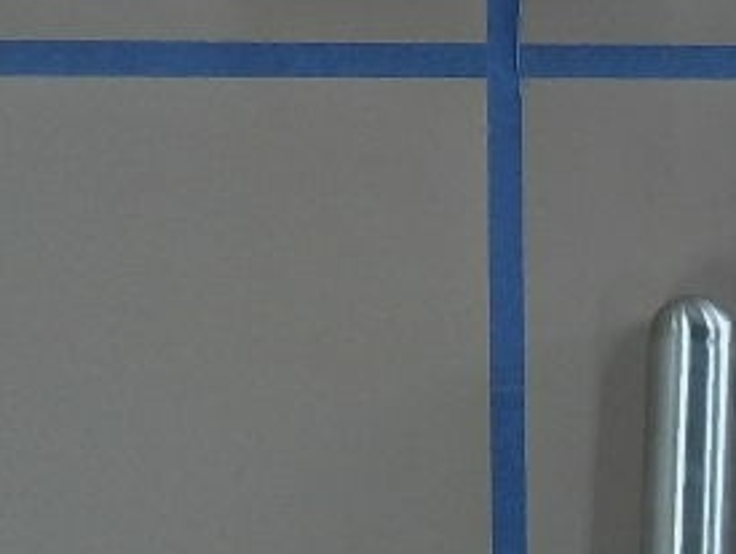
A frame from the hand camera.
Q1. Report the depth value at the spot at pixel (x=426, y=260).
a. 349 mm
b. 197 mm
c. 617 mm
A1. a.

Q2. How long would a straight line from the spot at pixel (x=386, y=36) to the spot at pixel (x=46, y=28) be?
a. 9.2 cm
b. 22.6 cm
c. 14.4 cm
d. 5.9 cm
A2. a.

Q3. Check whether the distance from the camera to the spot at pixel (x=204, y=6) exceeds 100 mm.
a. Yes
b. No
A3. a.

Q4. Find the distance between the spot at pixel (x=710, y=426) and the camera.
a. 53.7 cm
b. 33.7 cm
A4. b.

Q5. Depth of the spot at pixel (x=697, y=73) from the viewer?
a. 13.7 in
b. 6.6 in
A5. a.

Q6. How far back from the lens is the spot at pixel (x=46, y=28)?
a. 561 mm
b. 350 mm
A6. b.

